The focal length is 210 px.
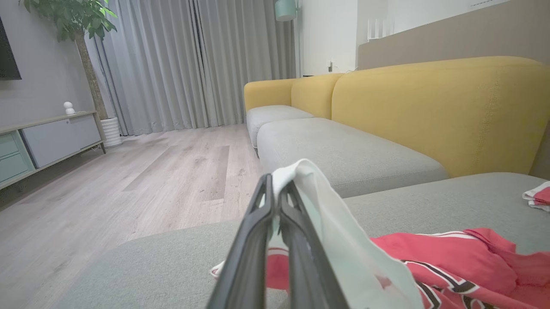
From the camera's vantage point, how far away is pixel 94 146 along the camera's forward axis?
225.3 cm

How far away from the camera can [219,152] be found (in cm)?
214.4

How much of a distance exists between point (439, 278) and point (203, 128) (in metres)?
3.612

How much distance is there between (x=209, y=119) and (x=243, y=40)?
1.359 meters

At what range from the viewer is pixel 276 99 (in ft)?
9.004

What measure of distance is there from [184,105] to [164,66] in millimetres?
642

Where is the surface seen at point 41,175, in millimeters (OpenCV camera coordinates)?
(-2192, 115, 1856)

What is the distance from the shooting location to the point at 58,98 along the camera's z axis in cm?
216.0

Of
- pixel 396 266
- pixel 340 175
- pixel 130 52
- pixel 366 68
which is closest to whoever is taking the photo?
pixel 396 266

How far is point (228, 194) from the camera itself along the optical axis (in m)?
1.301

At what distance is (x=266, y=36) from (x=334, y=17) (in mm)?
1578

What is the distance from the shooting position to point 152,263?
1.095ft

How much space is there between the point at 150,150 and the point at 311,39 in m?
2.411

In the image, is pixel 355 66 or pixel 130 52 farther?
pixel 130 52

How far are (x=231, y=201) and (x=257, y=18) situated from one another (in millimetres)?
3146

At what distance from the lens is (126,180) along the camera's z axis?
1.636 meters

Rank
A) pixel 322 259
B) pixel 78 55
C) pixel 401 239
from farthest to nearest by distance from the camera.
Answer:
pixel 78 55 → pixel 401 239 → pixel 322 259

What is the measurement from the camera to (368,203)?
17.37 inches

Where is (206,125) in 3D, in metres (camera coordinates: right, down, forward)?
(-1.163, -0.654, 3.590)

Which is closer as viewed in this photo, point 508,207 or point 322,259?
point 322,259

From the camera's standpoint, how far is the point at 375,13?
5.412ft

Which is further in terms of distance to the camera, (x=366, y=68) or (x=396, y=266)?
(x=366, y=68)

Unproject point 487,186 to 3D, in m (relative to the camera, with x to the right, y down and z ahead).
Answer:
(0.497, 0.055, 0.467)
